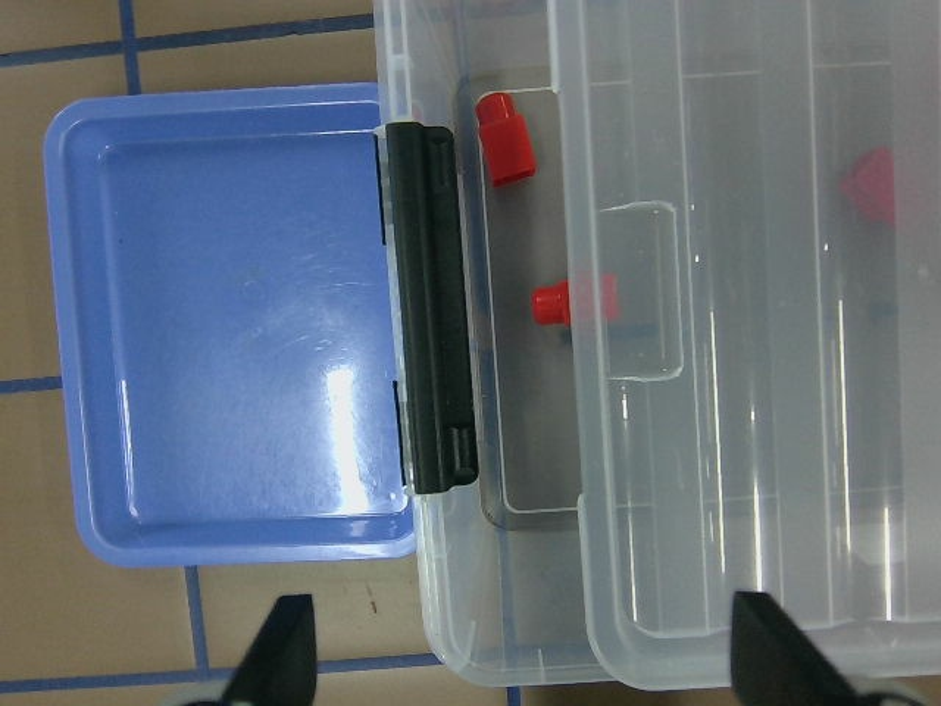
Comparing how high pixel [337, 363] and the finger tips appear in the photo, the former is higher.
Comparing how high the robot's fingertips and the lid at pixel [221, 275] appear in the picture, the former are lower.
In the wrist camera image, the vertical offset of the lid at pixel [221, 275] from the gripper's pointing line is 0.08 m up.
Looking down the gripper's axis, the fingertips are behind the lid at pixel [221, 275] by 0.35 m.
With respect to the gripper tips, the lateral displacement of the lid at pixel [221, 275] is 0.20 m left.
